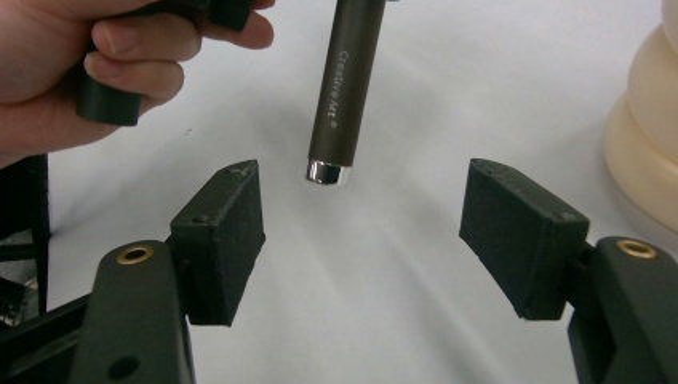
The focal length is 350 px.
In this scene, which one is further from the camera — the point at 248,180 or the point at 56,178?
the point at 56,178

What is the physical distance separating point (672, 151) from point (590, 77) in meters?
0.108

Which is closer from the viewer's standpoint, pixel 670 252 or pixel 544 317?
pixel 544 317

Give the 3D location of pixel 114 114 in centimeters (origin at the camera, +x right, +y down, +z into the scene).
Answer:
(-10.0, -3.5, 15.4)

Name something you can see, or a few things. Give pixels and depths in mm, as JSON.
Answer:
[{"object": "pot", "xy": [638, 151], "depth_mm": 144}]

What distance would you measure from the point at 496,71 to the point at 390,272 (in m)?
0.160

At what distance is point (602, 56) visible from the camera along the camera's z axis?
21.7 cm

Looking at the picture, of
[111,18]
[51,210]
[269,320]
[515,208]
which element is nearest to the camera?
[515,208]

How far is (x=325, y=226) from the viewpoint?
202 millimetres

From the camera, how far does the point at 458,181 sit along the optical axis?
0.638ft

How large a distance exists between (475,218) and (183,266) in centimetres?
7.9

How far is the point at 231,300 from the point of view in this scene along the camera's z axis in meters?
0.079

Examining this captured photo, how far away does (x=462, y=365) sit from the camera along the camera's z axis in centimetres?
14.3

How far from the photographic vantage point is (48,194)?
0.301 m

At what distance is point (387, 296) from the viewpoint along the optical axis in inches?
6.63

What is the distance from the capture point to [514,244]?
8.4 centimetres

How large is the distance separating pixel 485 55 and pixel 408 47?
0.061 metres

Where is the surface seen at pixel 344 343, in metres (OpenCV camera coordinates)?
(0.003, 0.071, 0.162)
